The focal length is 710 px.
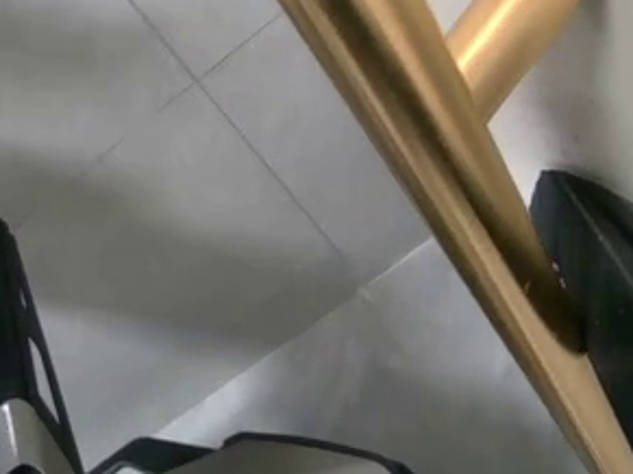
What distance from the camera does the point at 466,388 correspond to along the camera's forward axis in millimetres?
817

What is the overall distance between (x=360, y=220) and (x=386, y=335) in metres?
0.153

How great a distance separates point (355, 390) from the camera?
881mm

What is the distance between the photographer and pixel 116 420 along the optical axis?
3.209 feet

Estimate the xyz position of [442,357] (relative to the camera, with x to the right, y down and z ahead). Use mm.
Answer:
(138, 137, 848)

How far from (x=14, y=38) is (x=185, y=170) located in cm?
22.2

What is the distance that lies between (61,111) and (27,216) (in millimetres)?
135

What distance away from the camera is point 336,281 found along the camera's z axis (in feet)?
2.971

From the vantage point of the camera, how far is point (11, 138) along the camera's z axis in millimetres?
618

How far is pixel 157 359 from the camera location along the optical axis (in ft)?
3.003

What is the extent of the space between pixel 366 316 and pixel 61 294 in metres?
0.380

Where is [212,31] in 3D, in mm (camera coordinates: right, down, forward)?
(-92, -179, 608)

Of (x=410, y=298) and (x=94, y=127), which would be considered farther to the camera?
(x=410, y=298)

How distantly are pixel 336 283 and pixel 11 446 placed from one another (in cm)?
50.1

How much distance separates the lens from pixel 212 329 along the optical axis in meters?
0.901

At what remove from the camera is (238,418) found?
941mm

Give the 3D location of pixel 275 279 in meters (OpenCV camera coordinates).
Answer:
(-0.053, 0.051, 0.869)

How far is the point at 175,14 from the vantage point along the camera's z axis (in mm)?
582

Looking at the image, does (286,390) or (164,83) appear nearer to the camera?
(164,83)

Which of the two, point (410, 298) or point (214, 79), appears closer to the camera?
point (214, 79)

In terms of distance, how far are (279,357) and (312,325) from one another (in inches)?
2.44
